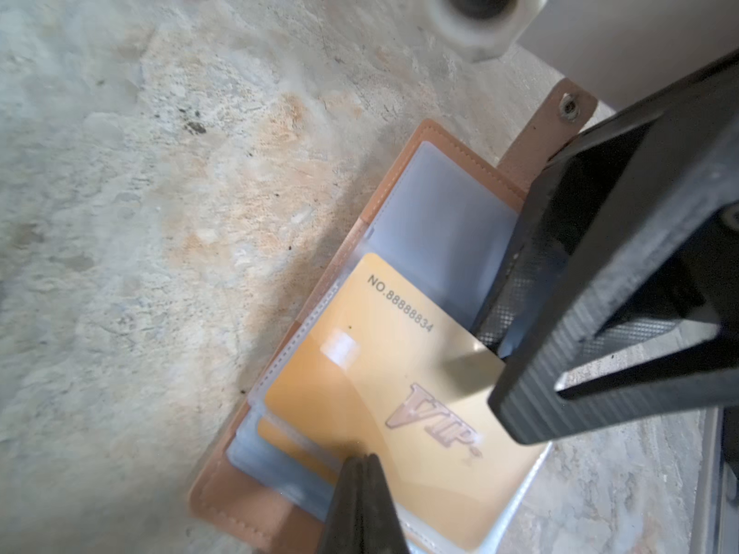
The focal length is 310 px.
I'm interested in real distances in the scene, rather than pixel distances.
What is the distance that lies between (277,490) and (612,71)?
0.158 m

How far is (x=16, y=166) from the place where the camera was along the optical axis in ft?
0.282

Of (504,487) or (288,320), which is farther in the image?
(288,320)

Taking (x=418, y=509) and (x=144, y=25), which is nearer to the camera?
(x=418, y=509)

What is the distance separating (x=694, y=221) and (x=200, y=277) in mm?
127

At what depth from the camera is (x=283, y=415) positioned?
0.291 feet

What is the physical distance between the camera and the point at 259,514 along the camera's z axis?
0.085 meters

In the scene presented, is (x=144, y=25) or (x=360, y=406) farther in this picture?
(x=144, y=25)

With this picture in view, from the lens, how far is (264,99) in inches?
5.38

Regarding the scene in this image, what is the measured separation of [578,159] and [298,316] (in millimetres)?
106

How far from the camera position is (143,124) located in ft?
0.352

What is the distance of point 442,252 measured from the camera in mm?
122

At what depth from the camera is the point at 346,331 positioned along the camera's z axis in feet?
0.298

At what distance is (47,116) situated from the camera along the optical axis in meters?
0.094

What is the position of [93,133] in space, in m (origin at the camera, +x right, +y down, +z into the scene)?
(-0.088, -0.043, 0.099)

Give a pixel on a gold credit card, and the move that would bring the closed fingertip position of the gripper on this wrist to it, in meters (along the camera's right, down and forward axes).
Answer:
[393, 365], offset (0.011, -0.031, 0.000)

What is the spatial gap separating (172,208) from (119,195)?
0.048 ft

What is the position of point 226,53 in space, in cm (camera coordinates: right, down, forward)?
(-6.1, -8.8, 13.4)
